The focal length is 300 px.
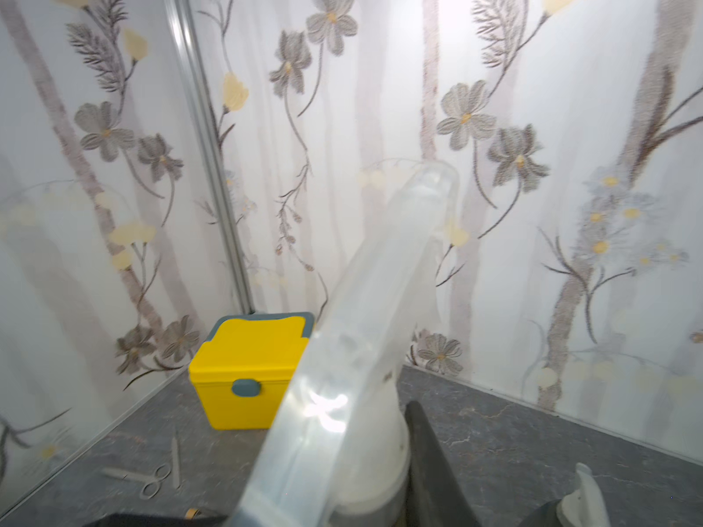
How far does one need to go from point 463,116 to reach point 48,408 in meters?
0.90

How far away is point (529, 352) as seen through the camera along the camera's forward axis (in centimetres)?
57.9

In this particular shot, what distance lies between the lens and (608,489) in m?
0.47

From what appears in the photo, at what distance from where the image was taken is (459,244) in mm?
572

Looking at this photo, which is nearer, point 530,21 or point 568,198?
point 530,21

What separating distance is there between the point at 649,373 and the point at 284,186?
0.77m

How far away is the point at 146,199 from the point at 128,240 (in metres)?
0.09

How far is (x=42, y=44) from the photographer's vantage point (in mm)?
475

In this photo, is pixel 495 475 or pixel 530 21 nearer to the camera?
pixel 530 21

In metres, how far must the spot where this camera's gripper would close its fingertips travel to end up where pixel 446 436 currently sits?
0.55

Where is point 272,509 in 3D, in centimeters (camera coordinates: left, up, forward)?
(1.6, -4.7, 6.2)

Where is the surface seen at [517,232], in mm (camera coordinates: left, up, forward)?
(-288, 50, 516)

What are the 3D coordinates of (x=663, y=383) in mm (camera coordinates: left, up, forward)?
(-508, -183, 491)

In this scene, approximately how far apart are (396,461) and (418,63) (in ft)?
1.86

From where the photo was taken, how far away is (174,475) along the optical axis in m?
0.53

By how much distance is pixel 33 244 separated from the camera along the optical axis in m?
0.51

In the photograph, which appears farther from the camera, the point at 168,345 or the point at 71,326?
the point at 168,345

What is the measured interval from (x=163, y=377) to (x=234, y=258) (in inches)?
13.00

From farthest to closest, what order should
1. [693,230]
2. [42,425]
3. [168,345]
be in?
[168,345] → [42,425] → [693,230]

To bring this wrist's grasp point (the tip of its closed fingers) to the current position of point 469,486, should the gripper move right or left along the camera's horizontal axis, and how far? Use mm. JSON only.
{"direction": "right", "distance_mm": 189}

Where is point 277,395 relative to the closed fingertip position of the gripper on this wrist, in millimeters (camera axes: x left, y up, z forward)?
(133, -173, 444)

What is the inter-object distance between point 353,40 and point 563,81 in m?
0.34

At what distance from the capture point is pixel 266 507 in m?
0.06

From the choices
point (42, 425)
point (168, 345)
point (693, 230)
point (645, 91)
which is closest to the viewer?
point (645, 91)

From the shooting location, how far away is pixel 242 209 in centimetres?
80.2

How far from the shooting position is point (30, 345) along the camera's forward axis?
52.5 cm

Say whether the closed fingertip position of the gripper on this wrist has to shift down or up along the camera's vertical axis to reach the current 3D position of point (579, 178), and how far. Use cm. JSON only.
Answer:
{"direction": "up", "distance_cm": 16.9}
